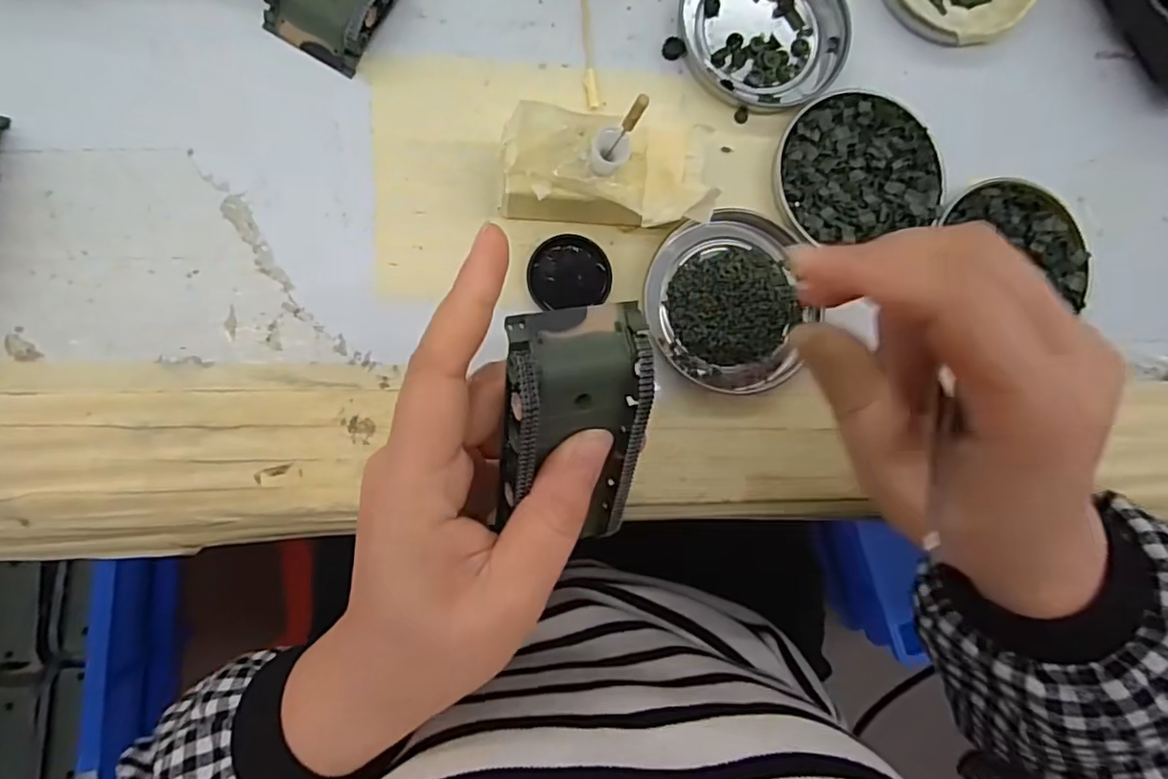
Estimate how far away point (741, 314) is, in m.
0.256
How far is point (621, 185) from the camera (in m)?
0.222
